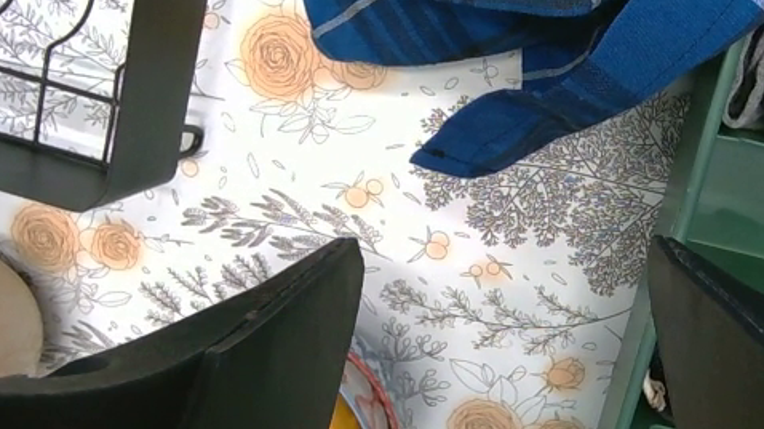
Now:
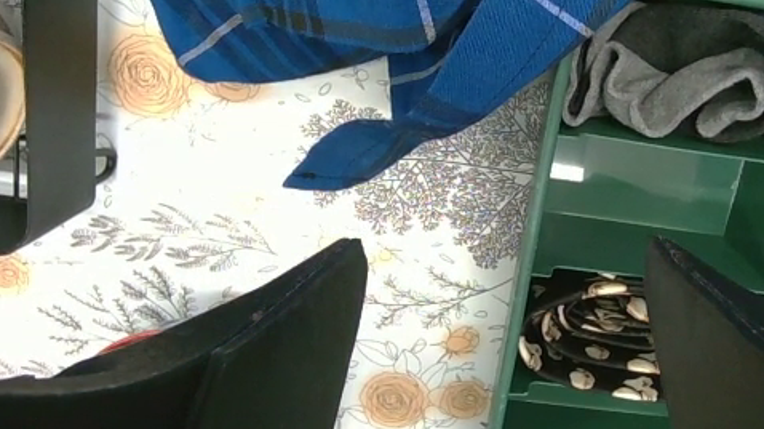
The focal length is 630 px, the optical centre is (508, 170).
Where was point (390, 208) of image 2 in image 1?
[505, 218]
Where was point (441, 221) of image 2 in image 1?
[558, 237]
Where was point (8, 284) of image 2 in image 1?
[119, 257]
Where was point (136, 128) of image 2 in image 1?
[259, 110]
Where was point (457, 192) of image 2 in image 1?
[579, 207]
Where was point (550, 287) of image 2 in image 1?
hidden
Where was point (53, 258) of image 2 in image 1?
[163, 235]
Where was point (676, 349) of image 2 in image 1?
on the gripper
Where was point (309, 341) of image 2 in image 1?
on the gripper
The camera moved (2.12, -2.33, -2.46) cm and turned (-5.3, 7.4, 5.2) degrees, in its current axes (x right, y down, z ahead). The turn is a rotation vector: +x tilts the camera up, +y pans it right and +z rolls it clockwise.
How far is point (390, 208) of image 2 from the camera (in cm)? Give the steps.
In image 1: (505, 218)
Lens distortion: small
With the camera's turn undone = (505, 218) rotated by (5.3, -7.4, -5.2) degrees = (425, 164)
Disparity in y = 164 - 208 = -44 px
Pixels from centre = 164 - 170 = -6 px
Depth = (focal length · move down - pixels from centre · move ahead) / disparity = (630 · (-2.33) - (-6) · (-2.46)) / (-44) = (-1467.9 - 14.76) / (-44) = -1482.66 / (-44) = 33.7 cm
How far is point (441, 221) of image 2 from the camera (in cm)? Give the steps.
In image 1: (558, 237)
Lens distortion: small
With the camera's turn undone = (558, 237) rotated by (5.3, -7.4, -5.2) degrees = (480, 177)
Disparity in y = 177 - 221 = -44 px
Pixels from centre = 177 - 170 = 7 px
Depth = (focal length · move down - pixels from centre · move ahead) / disparity = (630 · (-2.33) - 7 · (-2.46)) / (-44) = (-1467.9 - (-17.22)) / (-44) = -1450.68 / (-44) = 33.0 cm
